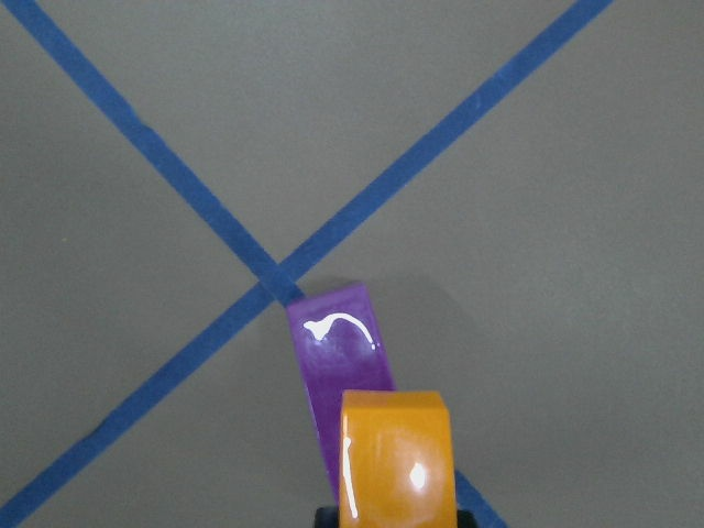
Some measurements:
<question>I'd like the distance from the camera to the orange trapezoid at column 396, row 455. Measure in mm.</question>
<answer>Maybe 139 mm.</answer>
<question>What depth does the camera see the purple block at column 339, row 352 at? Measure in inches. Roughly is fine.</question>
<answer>8 in, roughly.</answer>
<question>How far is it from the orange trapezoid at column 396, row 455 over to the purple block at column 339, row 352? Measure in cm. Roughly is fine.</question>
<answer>About 6 cm, straight-line.</answer>
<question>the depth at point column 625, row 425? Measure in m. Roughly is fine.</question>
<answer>The depth is 0.22 m.</answer>
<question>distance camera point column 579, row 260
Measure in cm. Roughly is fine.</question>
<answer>21 cm.</answer>
